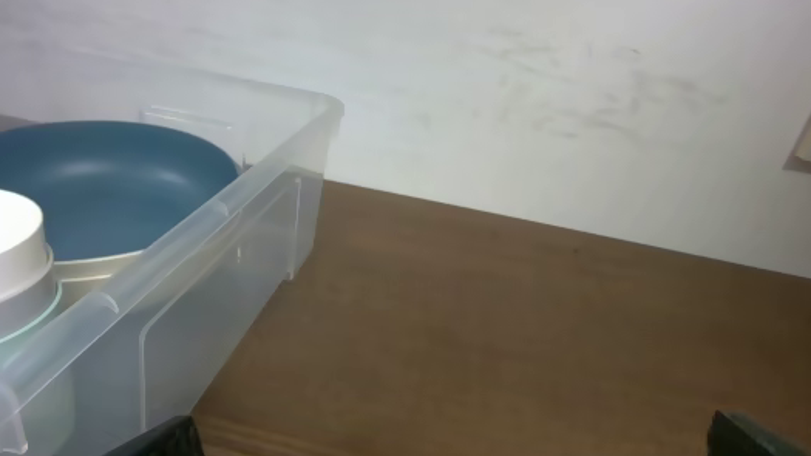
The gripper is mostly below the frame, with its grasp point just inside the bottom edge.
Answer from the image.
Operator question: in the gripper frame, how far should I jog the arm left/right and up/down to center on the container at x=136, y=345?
You'd move 12.8 centimetres to the left and 4.7 centimetres down.
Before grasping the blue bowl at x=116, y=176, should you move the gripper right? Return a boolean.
False
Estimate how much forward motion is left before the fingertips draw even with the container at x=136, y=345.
Something like 10.0 centimetres.
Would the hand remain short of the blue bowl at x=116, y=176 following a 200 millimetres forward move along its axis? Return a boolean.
True
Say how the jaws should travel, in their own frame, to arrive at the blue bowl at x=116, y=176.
In the end effector's own frame, reaching the blue bowl at x=116, y=176 takes a move of 28.3 centimetres to the left, 4.2 centimetres down and 34.4 centimetres forward.
